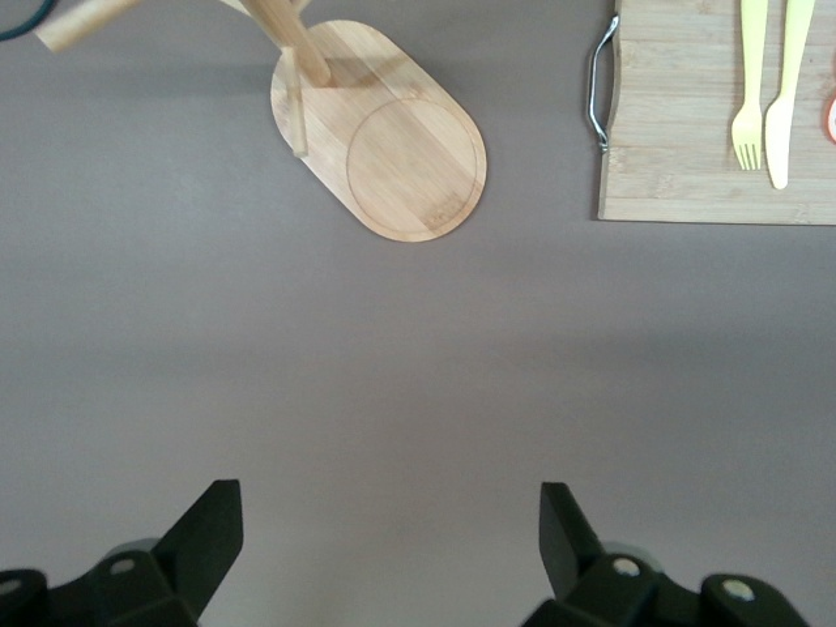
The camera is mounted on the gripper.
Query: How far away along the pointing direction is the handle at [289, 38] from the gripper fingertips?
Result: About 7.4 inches, forward only.
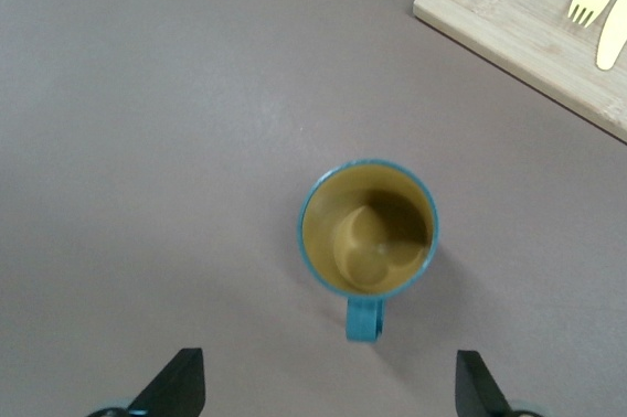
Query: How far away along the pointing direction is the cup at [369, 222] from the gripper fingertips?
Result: About 7.3 inches, forward only.
